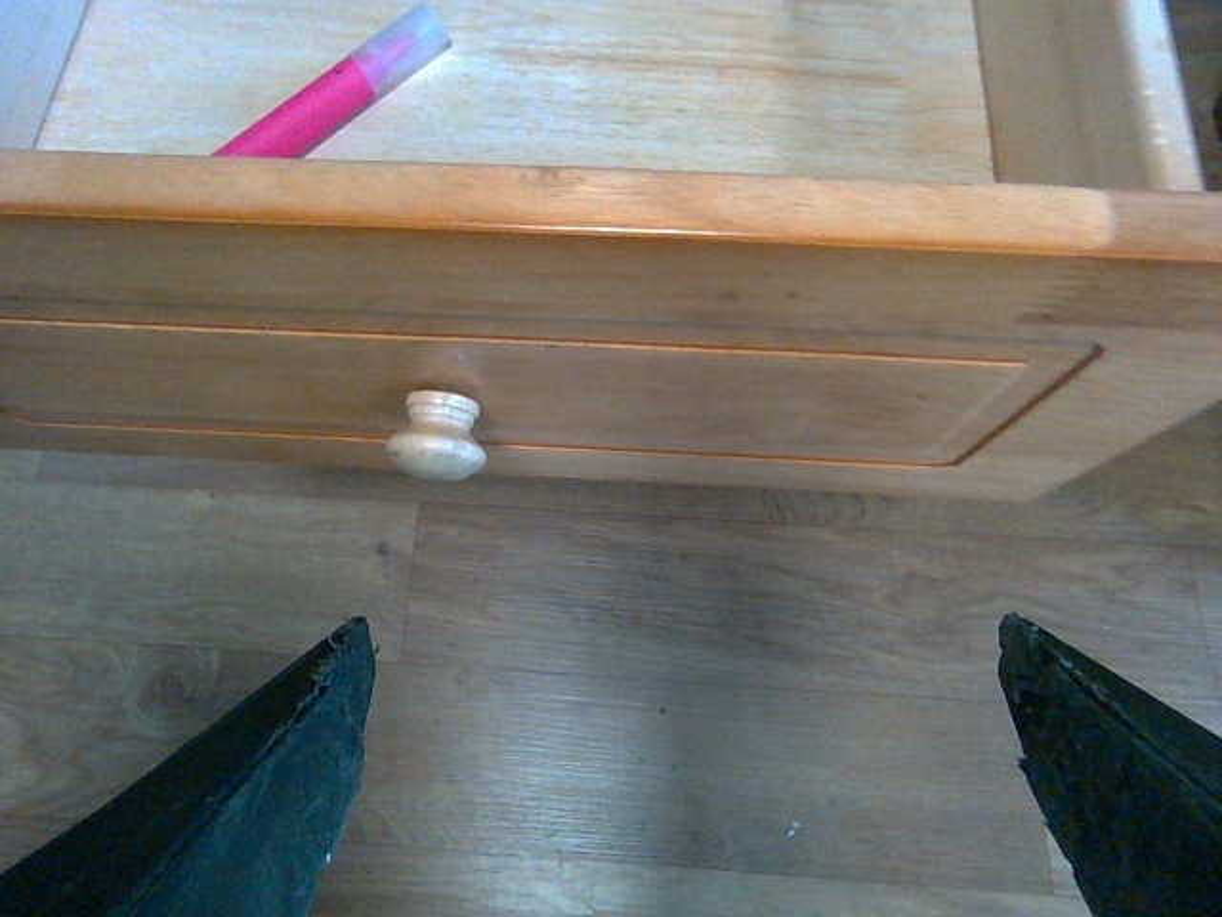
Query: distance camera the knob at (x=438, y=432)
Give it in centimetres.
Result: Roughly 18.8 centimetres.
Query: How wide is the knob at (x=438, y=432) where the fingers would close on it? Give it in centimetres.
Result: Maybe 2.0 centimetres.
